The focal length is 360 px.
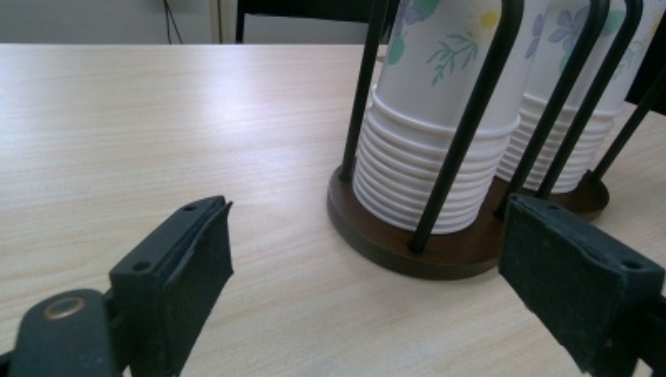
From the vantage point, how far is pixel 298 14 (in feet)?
3.190

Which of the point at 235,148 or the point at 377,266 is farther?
the point at 235,148

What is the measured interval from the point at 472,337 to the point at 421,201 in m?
0.063

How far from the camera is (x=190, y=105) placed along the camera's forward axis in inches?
11.91

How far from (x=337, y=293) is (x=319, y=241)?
3.4 centimetres

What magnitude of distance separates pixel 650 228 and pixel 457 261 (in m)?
0.162

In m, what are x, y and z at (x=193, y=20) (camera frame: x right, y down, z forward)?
(-0.525, -0.632, 1.354)

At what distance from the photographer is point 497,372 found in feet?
0.454

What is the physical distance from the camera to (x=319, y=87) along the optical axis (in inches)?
14.90

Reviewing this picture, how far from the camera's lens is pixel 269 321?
0.477ft

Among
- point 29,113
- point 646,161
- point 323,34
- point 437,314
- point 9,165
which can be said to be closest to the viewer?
point 437,314

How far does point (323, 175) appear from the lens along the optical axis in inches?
9.40

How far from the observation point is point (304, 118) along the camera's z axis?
0.309 metres

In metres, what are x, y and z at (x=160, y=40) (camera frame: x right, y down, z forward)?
(-0.644, -0.551, 1.338)

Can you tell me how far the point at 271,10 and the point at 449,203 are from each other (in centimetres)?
92.9

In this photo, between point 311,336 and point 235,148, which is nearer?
point 311,336

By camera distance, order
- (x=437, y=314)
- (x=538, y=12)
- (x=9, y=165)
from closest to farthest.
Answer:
(x=538, y=12) < (x=437, y=314) < (x=9, y=165)

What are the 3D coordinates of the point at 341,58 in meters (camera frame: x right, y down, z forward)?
(0.011, -0.172, 0.480)

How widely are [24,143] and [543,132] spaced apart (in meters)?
0.302

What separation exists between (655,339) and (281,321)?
0.386 ft

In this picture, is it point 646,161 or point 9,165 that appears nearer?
point 9,165

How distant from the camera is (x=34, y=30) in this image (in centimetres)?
115.3

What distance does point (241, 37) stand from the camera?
99.2 cm
